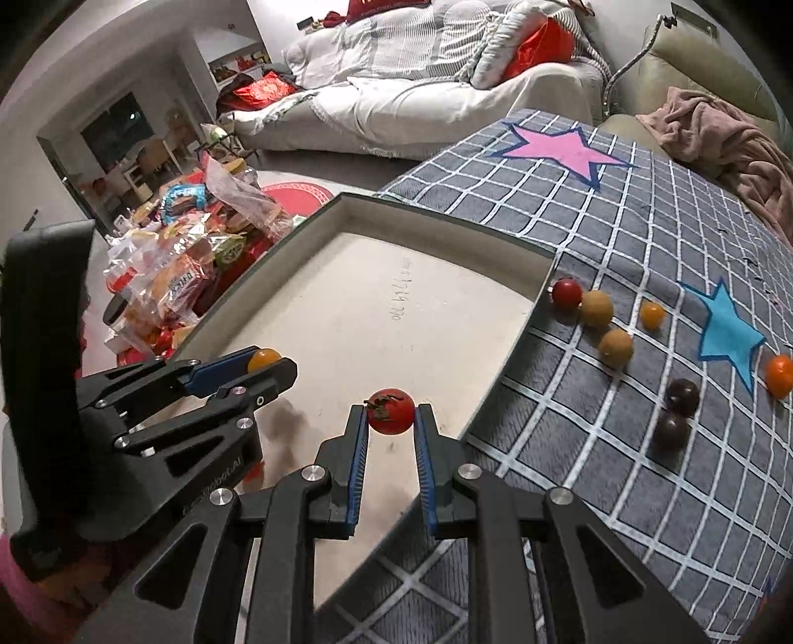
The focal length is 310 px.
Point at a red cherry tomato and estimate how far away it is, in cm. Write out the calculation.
Position in the image: (392, 411)
Opposite edges: (387, 389), (394, 435)
Size in the image = √((394 − 387)² + (435 − 389)²) = 47 px
Actual size ≈ 1.8 cm
Distance = focal length × actual size ÷ size in the image = 310 × 1.8 ÷ 47 = 11.9 cm
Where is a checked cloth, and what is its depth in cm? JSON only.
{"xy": [620, 238], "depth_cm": 22.0}
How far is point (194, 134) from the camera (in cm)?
341.0
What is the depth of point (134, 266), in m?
0.510
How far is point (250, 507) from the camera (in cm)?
6.5
